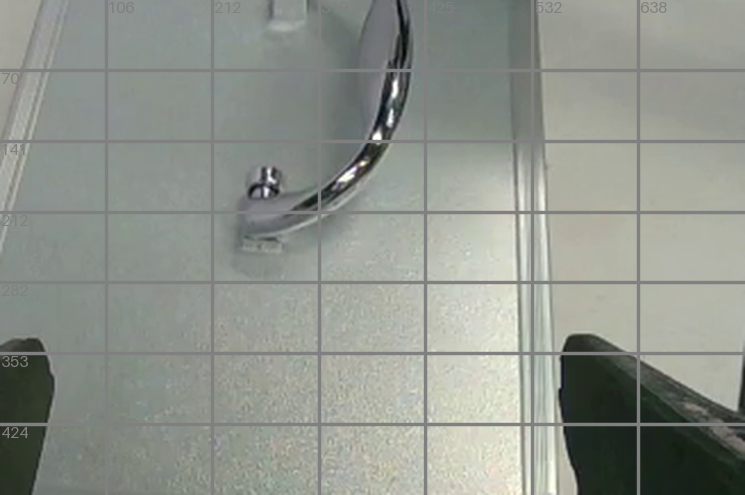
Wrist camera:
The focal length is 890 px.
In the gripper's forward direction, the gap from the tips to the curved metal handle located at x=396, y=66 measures 105 mm.
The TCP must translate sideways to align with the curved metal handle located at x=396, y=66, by 25 mm to the right.
